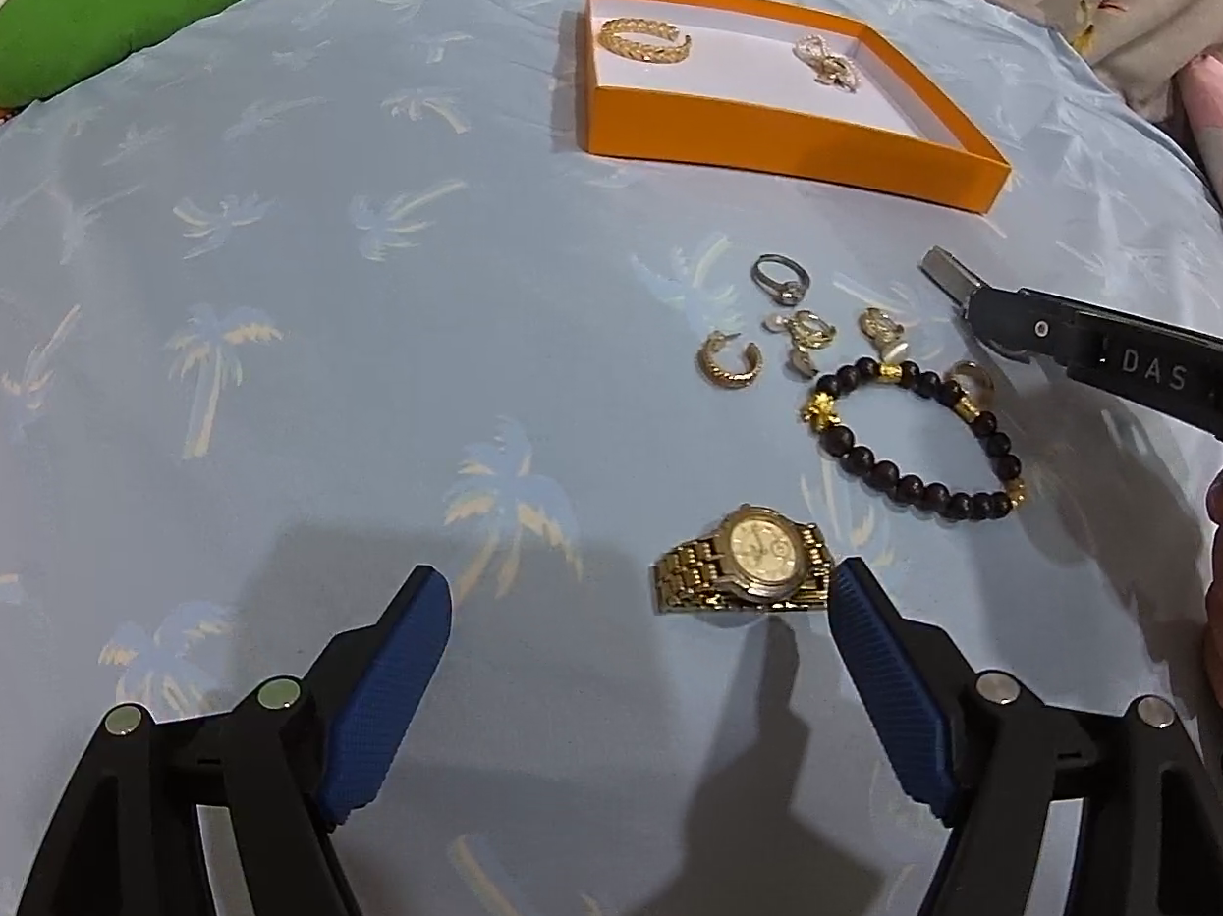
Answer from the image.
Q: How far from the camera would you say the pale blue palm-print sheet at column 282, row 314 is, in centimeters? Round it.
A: 16 centimeters.
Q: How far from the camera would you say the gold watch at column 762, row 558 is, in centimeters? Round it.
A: 13 centimeters.
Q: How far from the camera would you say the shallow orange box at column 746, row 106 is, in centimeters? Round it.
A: 22 centimeters.
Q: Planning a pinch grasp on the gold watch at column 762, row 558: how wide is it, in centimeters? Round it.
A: 2 centimeters.
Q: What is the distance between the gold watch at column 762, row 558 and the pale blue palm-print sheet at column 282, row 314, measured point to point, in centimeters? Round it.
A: 15 centimeters.
